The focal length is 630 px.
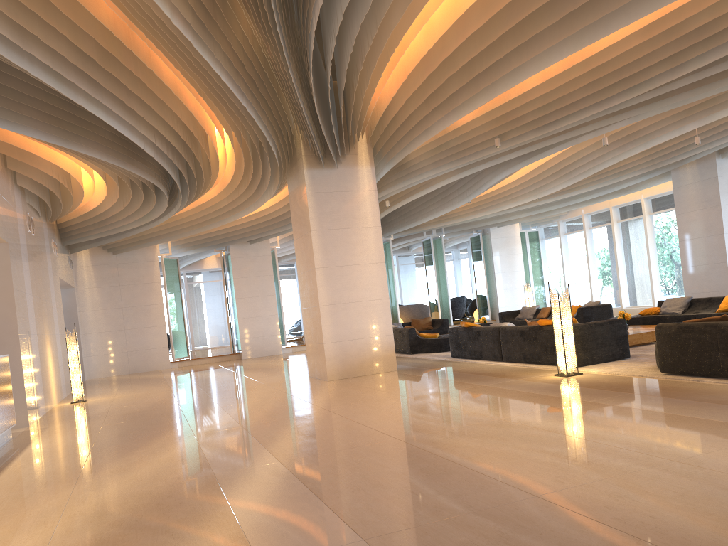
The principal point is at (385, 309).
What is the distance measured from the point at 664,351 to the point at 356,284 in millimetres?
5212

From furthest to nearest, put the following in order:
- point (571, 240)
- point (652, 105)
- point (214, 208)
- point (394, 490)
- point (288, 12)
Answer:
point (571, 240) → point (214, 208) → point (652, 105) → point (288, 12) → point (394, 490)

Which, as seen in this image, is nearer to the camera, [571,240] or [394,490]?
[394,490]

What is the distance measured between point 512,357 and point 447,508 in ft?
22.1

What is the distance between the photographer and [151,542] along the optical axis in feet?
11.1

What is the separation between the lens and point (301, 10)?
557 centimetres

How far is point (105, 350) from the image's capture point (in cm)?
1823

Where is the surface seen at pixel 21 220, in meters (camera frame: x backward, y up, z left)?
(-10.15, 1.43, 5.86)

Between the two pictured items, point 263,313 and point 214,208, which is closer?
point 214,208

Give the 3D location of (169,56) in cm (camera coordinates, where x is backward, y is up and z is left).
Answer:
(-660, 265, 226)

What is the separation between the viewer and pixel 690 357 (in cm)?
662

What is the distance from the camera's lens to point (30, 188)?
10436 millimetres

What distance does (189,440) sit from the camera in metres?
6.34

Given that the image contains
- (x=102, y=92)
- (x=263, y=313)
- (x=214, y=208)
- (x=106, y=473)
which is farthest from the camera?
(x=263, y=313)

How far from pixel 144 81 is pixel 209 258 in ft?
64.8

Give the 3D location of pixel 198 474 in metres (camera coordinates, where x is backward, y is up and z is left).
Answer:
(-4.82, -1.26, 1.43)

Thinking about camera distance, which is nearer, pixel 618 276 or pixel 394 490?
pixel 394 490

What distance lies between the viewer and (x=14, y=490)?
4993 mm

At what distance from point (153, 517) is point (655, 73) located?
24.5ft

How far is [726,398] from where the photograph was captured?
5.44m

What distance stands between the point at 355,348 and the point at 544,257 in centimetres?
1534

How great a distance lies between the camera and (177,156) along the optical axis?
380 inches

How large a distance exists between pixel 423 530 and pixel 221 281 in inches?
975
